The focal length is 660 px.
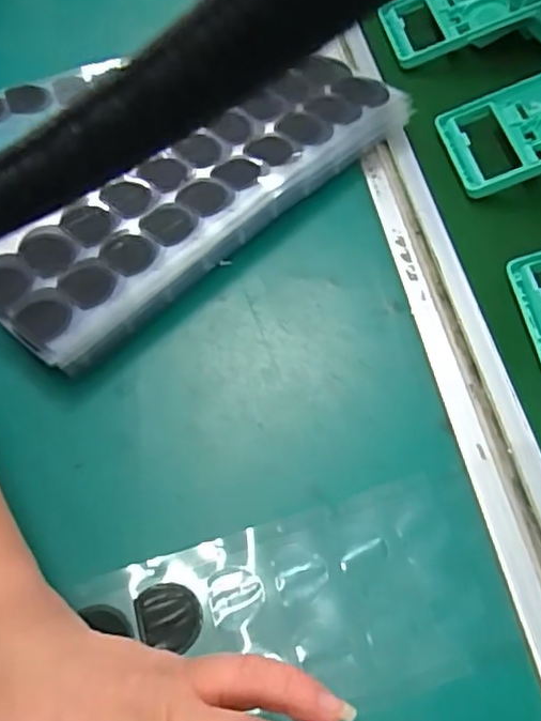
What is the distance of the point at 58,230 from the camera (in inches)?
15.16

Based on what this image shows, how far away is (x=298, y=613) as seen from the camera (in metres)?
0.270

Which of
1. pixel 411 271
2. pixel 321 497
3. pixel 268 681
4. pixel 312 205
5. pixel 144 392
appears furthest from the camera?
pixel 312 205

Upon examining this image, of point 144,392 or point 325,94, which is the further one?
point 325,94

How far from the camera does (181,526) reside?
0.977ft

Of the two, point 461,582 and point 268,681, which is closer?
point 268,681

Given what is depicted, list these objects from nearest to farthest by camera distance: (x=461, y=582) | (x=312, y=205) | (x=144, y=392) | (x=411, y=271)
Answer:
(x=461, y=582)
(x=144, y=392)
(x=411, y=271)
(x=312, y=205)

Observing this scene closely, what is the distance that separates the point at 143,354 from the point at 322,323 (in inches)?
3.85

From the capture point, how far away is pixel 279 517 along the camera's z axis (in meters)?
0.296

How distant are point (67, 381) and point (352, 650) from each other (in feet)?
0.651

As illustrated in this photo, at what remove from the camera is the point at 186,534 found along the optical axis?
29.6 cm

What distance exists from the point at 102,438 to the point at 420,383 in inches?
6.33

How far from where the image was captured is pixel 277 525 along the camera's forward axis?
0.293 meters

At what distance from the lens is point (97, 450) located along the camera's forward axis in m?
0.326

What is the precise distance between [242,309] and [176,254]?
47 mm

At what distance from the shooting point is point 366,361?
345 millimetres

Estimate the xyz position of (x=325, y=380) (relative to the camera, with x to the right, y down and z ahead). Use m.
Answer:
(0.029, 0.010, 0.340)

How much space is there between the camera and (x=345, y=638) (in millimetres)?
261

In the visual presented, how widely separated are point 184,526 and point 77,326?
0.118 meters

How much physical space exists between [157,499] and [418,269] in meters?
0.198

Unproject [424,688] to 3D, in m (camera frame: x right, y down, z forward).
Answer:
(0.060, 0.127, 0.247)

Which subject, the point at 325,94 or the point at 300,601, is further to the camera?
the point at 325,94

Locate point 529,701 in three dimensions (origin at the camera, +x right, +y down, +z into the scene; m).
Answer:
(0.100, 0.131, 0.242)
